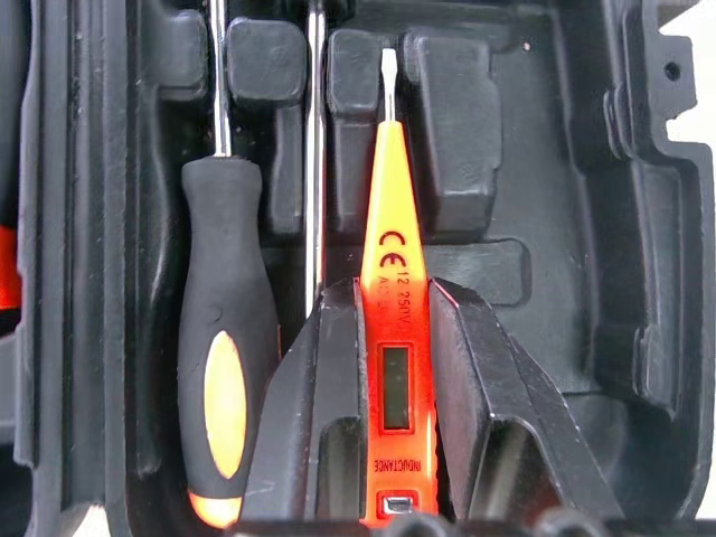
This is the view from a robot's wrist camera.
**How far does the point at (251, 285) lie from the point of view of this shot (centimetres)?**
Around 9.7 cm.

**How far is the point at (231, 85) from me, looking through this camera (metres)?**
Around 0.100 m.

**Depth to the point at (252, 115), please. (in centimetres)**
Around 10.4 cm.

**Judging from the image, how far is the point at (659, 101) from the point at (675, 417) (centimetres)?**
Around 7.9 cm.

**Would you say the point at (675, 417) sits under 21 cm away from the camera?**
Yes.

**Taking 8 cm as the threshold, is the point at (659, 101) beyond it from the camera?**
Yes.

